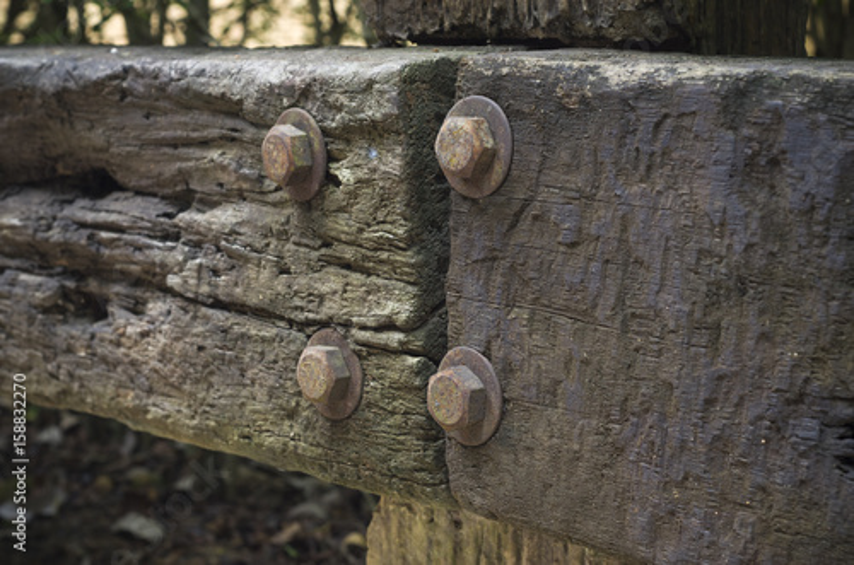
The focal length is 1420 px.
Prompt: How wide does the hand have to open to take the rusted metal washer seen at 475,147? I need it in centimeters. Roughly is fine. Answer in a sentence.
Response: The true width of the rusted metal washer seen at 475,147 is 5 centimeters.

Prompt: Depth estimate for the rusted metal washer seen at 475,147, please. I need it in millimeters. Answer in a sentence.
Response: The depth of the rusted metal washer seen at 475,147 is 700 millimeters.

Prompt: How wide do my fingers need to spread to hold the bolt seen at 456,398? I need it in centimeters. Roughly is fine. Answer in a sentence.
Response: The real-world width of the bolt seen at 456,398 is close to 3 centimeters.

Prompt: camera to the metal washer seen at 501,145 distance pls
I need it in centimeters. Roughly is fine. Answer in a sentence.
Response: Relative to the camera, the metal washer seen at 501,145 sits at a depth of 70 centimeters.

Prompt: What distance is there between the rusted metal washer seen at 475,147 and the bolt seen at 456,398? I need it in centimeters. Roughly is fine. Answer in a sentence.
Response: The distance of the rusted metal washer seen at 475,147 from the bolt seen at 456,398 is about 13 centimeters.

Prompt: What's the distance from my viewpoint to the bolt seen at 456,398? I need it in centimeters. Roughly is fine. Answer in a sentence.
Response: The bolt seen at 456,398 sits 72 centimeters from the camera.

